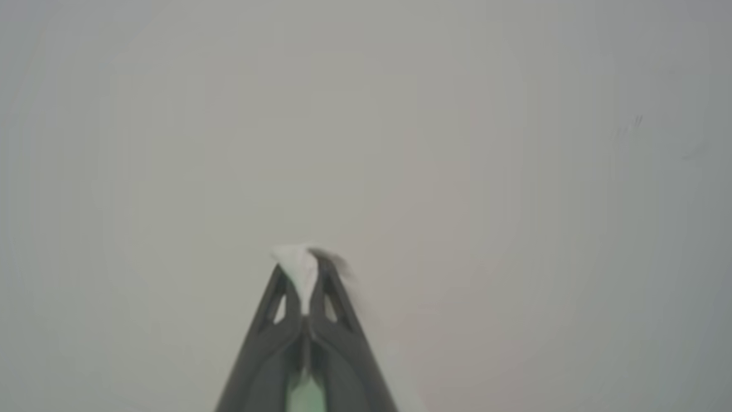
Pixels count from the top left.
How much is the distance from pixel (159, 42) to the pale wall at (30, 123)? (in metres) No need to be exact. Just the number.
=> 0.10
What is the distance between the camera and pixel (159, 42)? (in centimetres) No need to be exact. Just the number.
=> 23
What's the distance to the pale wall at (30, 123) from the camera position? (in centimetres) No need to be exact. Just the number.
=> 22
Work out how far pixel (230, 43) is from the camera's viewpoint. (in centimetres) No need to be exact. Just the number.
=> 24
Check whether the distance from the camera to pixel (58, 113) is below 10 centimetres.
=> no
